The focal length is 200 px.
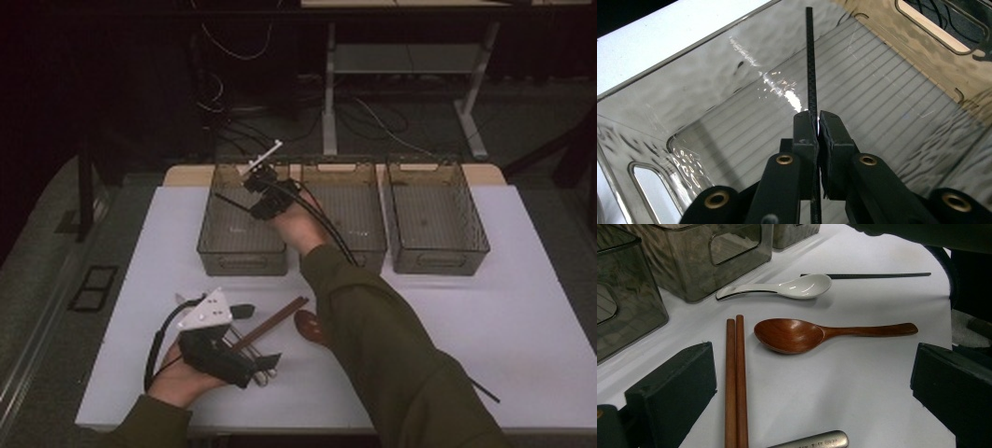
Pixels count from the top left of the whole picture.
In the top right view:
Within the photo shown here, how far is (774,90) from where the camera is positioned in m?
0.201

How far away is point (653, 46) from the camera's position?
225mm

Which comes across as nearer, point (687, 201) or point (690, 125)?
point (687, 201)

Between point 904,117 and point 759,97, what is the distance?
0.139m

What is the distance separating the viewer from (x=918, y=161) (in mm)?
174

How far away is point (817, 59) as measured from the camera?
215 mm

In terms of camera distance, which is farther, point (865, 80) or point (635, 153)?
point (865, 80)

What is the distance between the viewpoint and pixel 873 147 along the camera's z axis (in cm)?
18.0

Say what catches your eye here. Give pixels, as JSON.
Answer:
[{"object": "thin black chopstick", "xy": [810, 56]}]

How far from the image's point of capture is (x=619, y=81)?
0.207 meters

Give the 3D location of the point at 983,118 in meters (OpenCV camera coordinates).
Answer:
(0.177, 0.006, 0.187)

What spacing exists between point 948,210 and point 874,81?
0.169 meters

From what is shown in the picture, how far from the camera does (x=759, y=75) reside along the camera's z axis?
0.671ft

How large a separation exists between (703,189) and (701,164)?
2.0cm

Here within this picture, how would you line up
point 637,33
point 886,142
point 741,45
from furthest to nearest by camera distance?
point 637,33 → point 886,142 → point 741,45

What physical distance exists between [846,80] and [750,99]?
98mm

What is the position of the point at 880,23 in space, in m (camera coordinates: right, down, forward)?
(0.097, -0.099, 0.225)

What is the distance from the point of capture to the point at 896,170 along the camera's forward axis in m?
0.172
